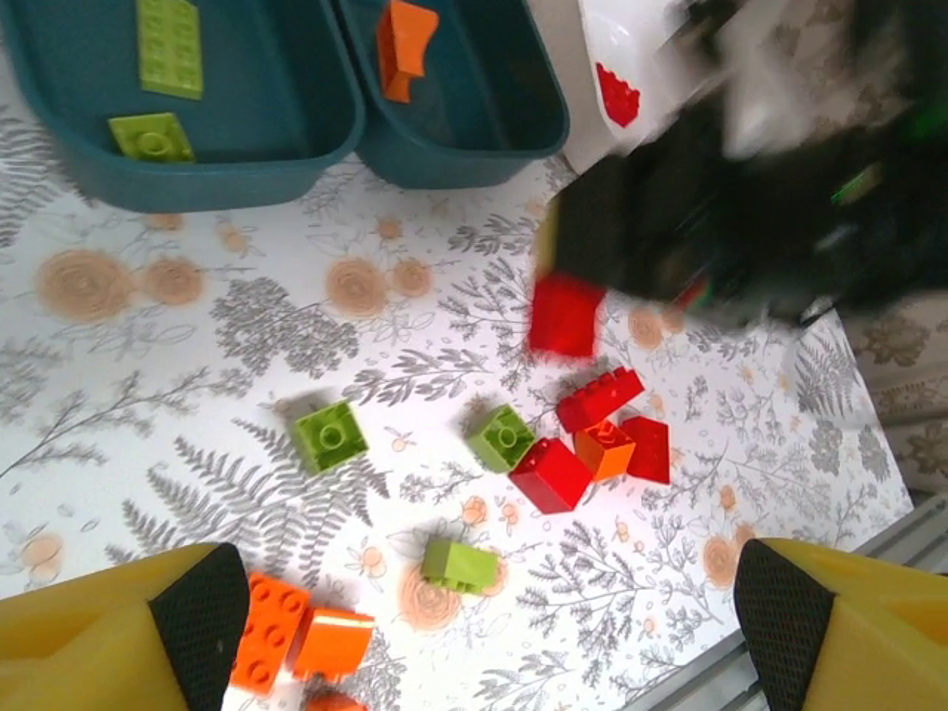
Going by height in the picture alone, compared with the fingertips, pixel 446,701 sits lower.
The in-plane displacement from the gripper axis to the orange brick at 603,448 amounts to 9 centimeters to the right and 17 centimeters down.
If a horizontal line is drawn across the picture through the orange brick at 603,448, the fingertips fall below it.
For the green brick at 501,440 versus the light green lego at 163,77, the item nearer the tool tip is the green brick.
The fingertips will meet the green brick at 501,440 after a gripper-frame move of 1 centimeter to the right, 14 centimeters down and 24 centimeters forward.
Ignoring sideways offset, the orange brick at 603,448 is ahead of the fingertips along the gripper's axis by 27 centimeters.
